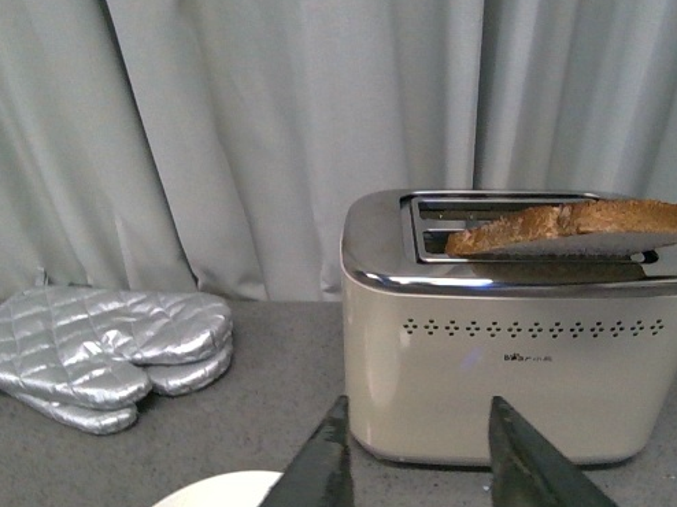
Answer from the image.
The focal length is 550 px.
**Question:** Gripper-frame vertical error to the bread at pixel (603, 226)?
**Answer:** 0.036 m down

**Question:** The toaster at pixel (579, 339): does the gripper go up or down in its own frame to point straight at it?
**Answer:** down

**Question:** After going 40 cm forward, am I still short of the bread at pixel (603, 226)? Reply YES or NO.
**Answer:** NO

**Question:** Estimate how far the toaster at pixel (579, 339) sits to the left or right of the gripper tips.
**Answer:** 0.132 m right

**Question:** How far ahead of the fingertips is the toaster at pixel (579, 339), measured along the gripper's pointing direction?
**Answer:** 0.214 m

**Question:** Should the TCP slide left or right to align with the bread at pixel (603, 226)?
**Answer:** right

